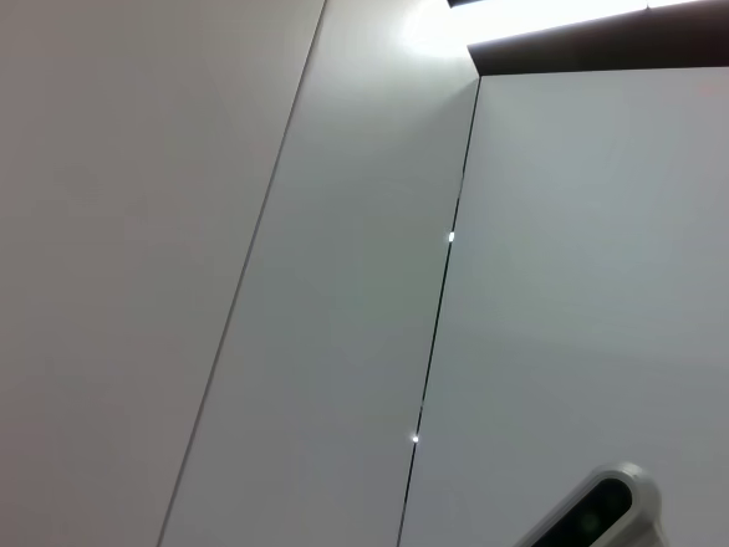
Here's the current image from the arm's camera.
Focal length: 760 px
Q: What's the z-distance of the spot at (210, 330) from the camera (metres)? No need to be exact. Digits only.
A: 0.58
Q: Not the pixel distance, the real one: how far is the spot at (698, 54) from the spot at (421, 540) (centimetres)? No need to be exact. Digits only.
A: 204
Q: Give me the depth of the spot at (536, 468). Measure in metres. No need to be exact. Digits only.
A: 0.88
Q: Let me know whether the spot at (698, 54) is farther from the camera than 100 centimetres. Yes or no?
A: yes
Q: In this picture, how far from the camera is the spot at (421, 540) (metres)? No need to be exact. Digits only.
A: 0.90
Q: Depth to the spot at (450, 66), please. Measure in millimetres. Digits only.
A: 1066
